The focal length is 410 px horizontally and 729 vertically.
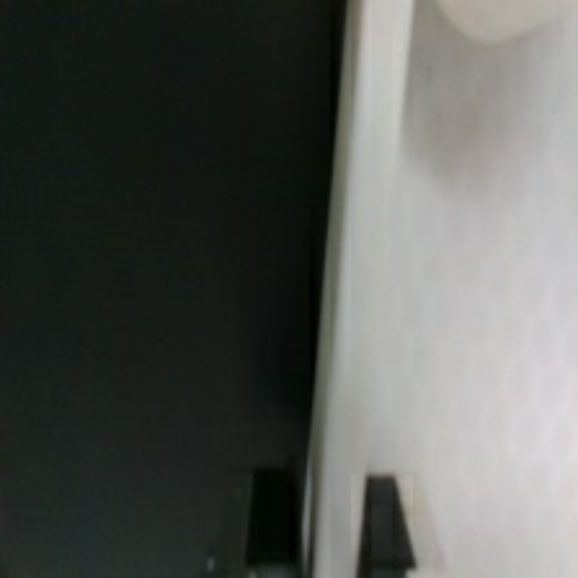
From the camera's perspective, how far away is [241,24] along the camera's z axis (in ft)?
0.340
